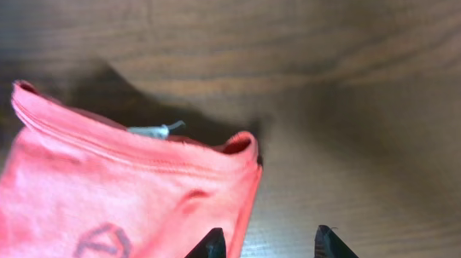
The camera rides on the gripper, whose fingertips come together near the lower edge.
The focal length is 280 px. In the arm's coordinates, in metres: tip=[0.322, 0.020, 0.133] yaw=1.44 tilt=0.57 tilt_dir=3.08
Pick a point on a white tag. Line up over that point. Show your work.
White tag: pixel (155, 132)
Going straight down, the gripper lands at: (275, 212)
Gap right in the picture ≈ -0.084 m
Gap up in the picture ≈ 0.059 m
Picture right, in the arm's axes = (cos(yaw), sin(yaw)) = (cos(1.44), sin(1.44)) = (0.130, 0.991)
Picture up, in the arm's axes = (-sin(yaw), cos(yaw)) = (-0.991, 0.130)
Move = gap right × picture right + gap up × picture up = -0.084 × (0.130, 0.991) + 0.059 × (-0.991, 0.130) = (-0.069, -0.076) m
New position = tip + move = (0.322, 0.020) + (-0.069, -0.076) = (0.253, -0.056) m
Distance to move = √((-0.069)² + (-0.076)²) = 0.103 m
Lined up before moving (within 0.02 m)? 0.103 ≥ 0.02, so no
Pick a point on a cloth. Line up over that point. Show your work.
Cloth: pixel (115, 196)
Going straight down, the gripper lands at: (275, 212)
Gap right in the picture ≈ -0.110 m
Gap up in the picture ≈ 0.015 m
Picture right, in the arm's axes = (cos(yaw), sin(yaw)) = (cos(1.44), sin(1.44)) = (0.130, 0.991)
Picture up, in the arm's axes = (-sin(yaw), cos(yaw)) = (-0.991, 0.130)
Move = gap right × picture right + gap up × picture up = -0.110 × (0.130, 0.991) + 0.015 × (-0.991, 0.130) = (-0.029, -0.107) m
New position = tip + move = (0.322, 0.020) + (-0.029, -0.107) = (0.293, -0.087) m
Distance to move = √((-0.029)² + (-0.107)²) = 0.111 m
Lined up before moving (within 0.02 m)? 0.111 ≥ 0.02, so no
